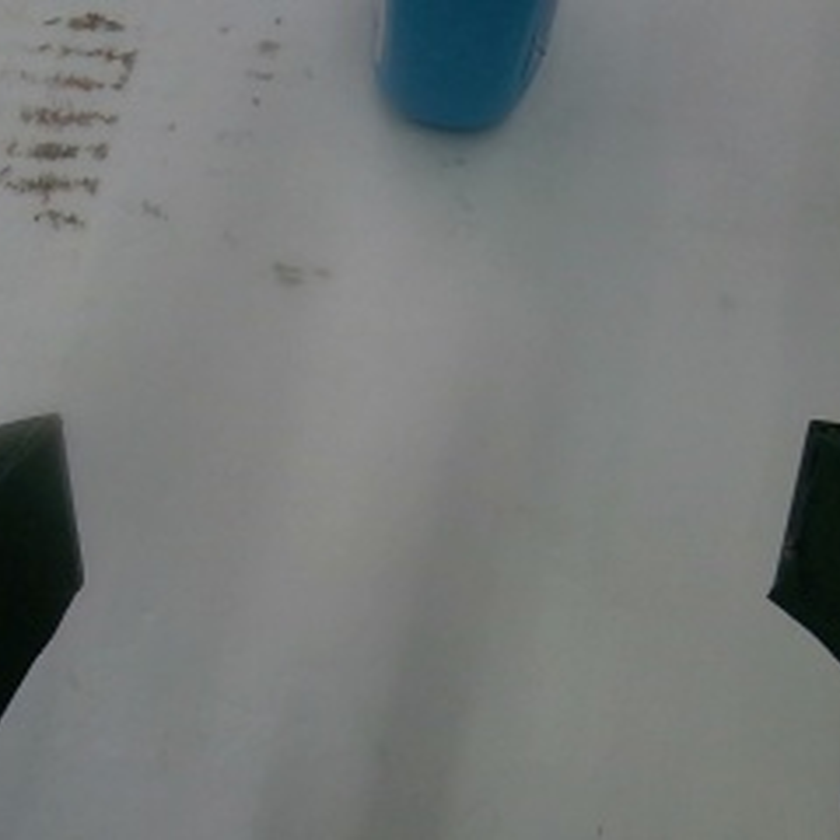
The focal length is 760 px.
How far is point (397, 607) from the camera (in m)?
0.194
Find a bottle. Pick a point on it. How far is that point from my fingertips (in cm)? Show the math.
Where the fingertips would meet: pixel (415, 470), depth ≈ 11.4 cm
Bottle: pixel (463, 61), depth ≈ 19.7 cm
Ahead = object depth − fingertip depth = 19.7 − 11.4 = 8.3 cm
Right of the fingertips ≈ 2.0 cm
Down from the fingertips ≈ -10.1 cm
Total distance = √(ahead² + right² + down²) = √(8.3² + 2.0² + (-10.1)²) = 13.2 cm
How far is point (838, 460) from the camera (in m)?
0.078
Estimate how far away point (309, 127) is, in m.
0.225
